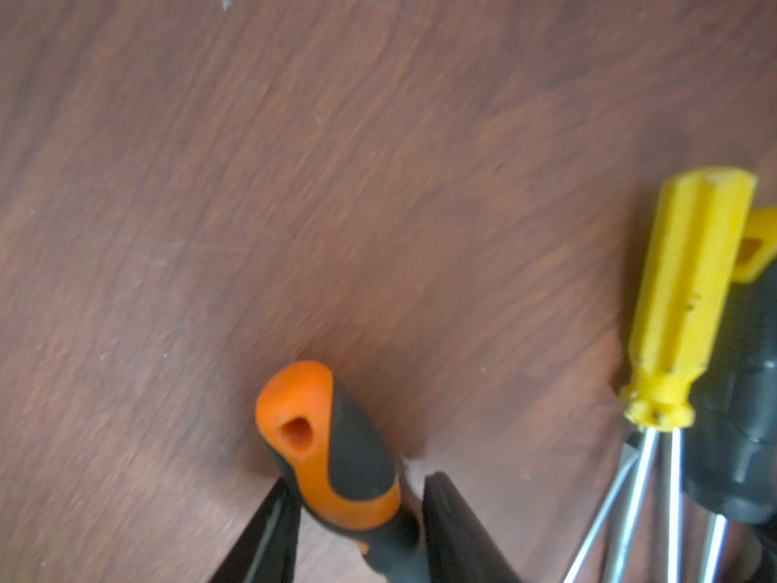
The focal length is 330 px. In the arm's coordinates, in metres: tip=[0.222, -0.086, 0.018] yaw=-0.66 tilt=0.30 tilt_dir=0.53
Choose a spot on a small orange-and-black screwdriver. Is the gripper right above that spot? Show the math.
Small orange-and-black screwdriver: pixel (334, 454)
Spot straight below the gripper: (365, 483)
Error right in the picture ~ -0.009 m
Error up in the picture ~ 0.021 m
Picture right, in the arm's axes = (cos(yaw), sin(yaw)) = (cos(-0.66), sin(-0.66)) = (0.790, -0.613)
Picture up, in the arm's axes = (-sin(yaw), cos(yaw)) = (0.613, 0.790)
Move = error right * picture right + error up * picture up = -0.009 * (0.790, -0.613) + 0.021 * (0.613, 0.790) = (0.006, 0.022) m
Goal = tip + move = (0.222, -0.086) + (0.006, 0.022) = (0.228, -0.064) m
Length of the move = sqrt(0.006**2 + 0.022**2) = 0.023 m
Lined up (within 0.02 m)? 0.023 >= 0.02, so no
